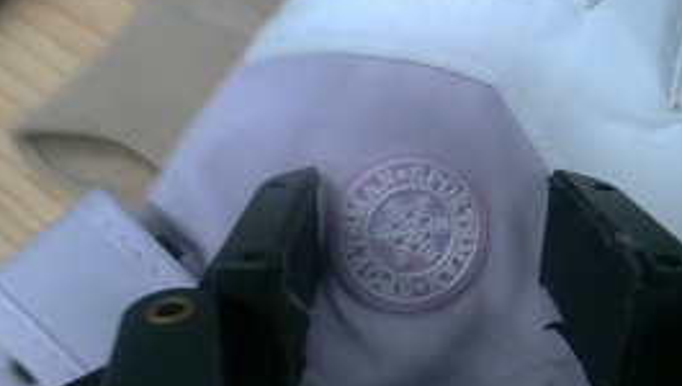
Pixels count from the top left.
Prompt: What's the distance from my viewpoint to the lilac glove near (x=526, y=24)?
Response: ~111 millimetres.

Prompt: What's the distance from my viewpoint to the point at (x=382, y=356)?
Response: ~98 millimetres.

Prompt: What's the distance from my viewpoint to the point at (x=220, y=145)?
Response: ~98 millimetres.

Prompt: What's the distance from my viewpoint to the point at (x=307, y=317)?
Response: ~82 millimetres.

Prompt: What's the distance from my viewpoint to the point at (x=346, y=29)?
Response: ~114 millimetres.

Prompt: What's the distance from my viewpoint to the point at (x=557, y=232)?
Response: ~87 millimetres.

